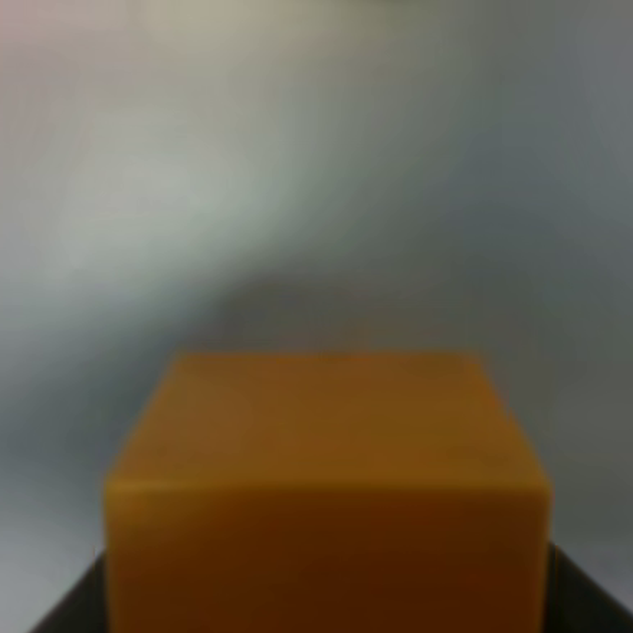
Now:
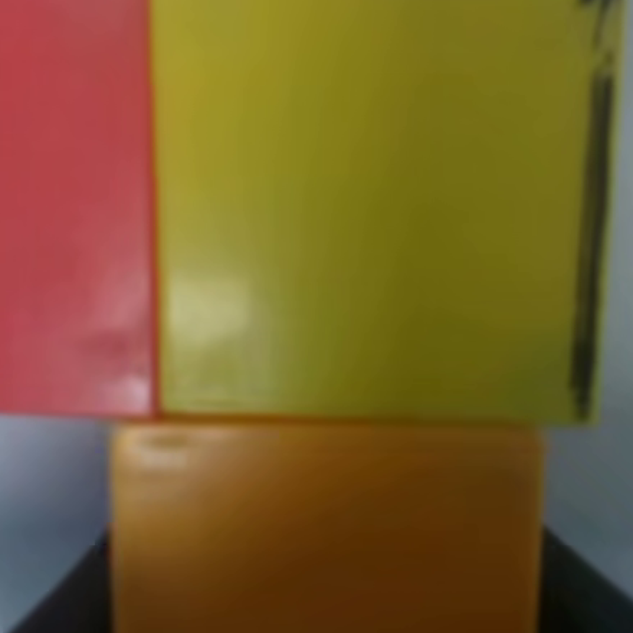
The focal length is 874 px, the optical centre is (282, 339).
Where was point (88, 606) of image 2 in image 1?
on the gripper
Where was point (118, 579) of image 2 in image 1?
on the gripper
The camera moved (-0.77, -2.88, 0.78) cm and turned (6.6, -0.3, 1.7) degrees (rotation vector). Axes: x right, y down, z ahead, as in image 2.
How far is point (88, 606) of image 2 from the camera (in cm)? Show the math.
Same point in image 1: it moves with the camera, so can't triangulate
Depth ≈ 9.3 cm
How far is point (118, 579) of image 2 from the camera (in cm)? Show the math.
Same point in image 1: it moves with the camera, so can't triangulate
Depth ≈ 8.3 cm
